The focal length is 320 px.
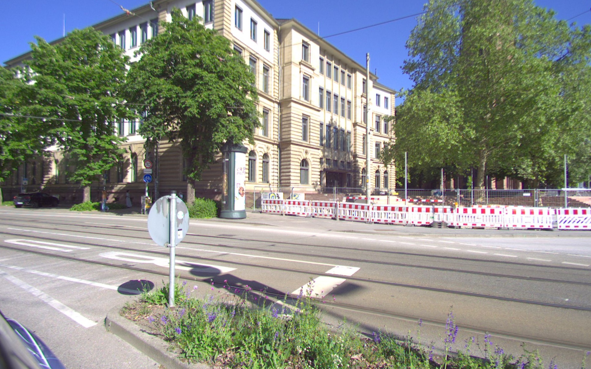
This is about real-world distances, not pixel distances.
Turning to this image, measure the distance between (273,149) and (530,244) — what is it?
86.0 feet

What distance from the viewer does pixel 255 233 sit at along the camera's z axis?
12.5m

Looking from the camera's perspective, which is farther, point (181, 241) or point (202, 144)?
point (202, 144)

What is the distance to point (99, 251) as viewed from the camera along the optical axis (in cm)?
817

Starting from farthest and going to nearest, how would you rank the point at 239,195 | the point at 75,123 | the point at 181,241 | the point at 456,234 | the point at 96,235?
the point at 75,123 > the point at 239,195 > the point at 456,234 > the point at 96,235 > the point at 181,241

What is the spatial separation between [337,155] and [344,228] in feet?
93.3

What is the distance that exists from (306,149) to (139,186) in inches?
707

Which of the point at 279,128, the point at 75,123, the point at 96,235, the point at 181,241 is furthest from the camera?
the point at 279,128

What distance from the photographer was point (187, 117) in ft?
56.2

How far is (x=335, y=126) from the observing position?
42420 millimetres

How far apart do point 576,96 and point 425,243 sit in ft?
73.2

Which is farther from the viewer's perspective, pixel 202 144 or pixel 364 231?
pixel 202 144

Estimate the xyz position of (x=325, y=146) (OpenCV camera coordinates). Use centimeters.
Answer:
(370, -467, 4010)

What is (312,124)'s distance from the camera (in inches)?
1468

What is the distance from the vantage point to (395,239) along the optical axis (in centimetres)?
1163

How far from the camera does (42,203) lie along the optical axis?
3227 centimetres

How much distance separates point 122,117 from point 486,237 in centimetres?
2908

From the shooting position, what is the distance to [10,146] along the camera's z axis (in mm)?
32342

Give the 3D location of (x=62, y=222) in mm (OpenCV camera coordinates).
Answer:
(-12623, 1995, 17052)

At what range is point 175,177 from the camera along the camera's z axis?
2895 cm

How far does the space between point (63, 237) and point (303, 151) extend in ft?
87.6

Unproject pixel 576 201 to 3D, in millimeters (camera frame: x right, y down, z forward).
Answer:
(42724, 2513, 49428)
